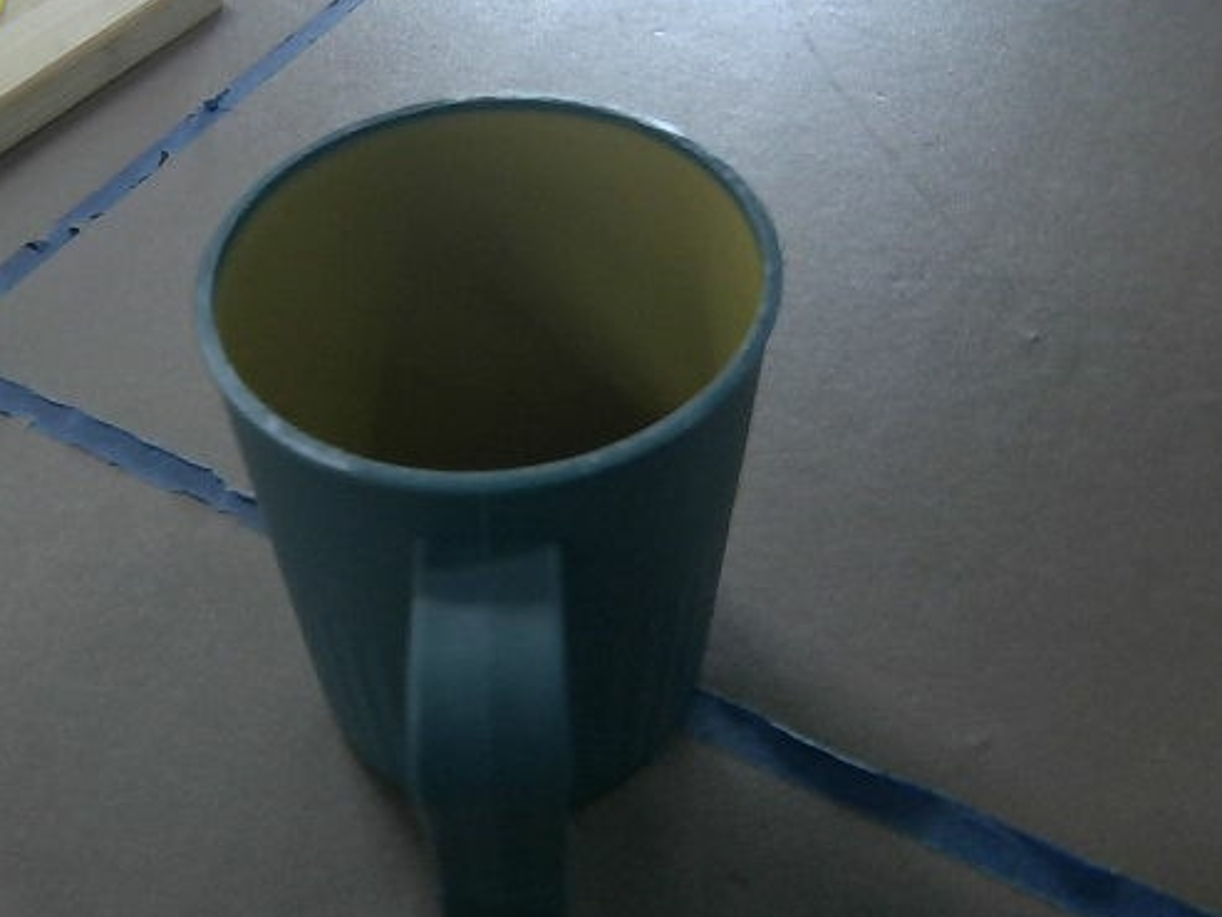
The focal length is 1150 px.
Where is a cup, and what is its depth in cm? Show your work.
Position in the image: (487, 315)
Edges: (423, 106), (651, 754)
Size in the image = √((651 - 423)² + (754 - 106)²) = 687 px
True size ≈ 11.7 cm
Distance = focal length × true size / size in the image = 1150 × 11.7 / 687 = 19.6 cm
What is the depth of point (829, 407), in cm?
26.8
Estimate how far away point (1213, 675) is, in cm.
21.4
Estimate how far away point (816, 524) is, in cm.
24.4
